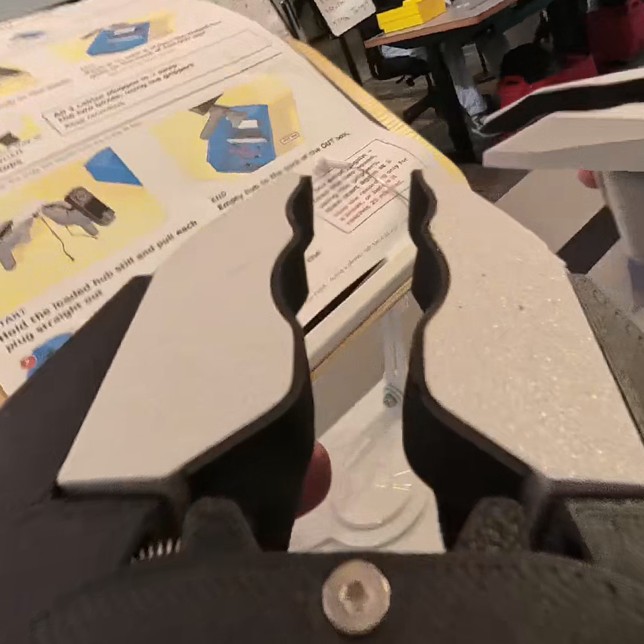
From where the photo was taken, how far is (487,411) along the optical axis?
72 millimetres

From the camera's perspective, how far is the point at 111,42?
405 mm

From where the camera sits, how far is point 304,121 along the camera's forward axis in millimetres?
373

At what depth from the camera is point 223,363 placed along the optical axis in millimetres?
80

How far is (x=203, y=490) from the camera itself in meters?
0.070

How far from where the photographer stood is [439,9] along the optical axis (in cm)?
234.5

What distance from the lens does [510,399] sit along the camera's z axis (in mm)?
73

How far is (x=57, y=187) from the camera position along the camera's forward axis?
32.2cm

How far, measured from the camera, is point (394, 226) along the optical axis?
329 mm

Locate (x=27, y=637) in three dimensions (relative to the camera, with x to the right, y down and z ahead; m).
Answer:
(-0.025, 0.026, 0.054)
